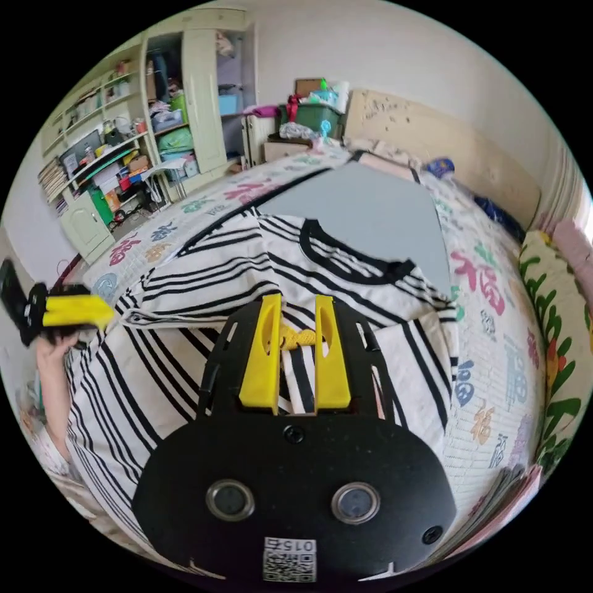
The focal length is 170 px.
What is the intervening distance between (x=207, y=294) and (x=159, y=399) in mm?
217

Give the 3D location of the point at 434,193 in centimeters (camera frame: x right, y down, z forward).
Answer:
(101.9, -79.7, 89.2)

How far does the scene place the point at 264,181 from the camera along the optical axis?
2.459ft

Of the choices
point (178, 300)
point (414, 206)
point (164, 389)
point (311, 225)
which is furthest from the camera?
point (414, 206)

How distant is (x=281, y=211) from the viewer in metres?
0.529

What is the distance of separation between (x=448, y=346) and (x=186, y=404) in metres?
0.484

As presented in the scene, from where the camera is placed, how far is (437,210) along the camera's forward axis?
708 mm

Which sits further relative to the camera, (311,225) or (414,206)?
(414,206)

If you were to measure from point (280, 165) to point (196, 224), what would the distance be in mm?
825

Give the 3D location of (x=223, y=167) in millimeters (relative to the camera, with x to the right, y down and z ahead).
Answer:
(-1393, -2529, 2551)

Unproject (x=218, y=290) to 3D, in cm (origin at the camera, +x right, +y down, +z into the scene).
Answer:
(-15.7, -2.3, 32.9)

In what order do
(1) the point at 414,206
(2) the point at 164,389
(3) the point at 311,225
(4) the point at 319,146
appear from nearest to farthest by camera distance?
(2) the point at 164,389, (3) the point at 311,225, (1) the point at 414,206, (4) the point at 319,146

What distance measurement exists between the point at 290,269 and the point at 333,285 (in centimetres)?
9.6

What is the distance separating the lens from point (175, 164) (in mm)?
1429

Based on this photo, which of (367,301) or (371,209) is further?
(371,209)

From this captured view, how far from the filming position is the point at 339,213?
1.759 ft

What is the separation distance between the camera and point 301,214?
0.523 m

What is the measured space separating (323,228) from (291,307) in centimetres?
29.4

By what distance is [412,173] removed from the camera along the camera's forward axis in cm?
111.2

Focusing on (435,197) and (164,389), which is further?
(435,197)

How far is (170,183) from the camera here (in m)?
2.036

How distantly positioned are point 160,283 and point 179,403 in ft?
0.914

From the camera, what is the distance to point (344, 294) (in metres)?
0.329
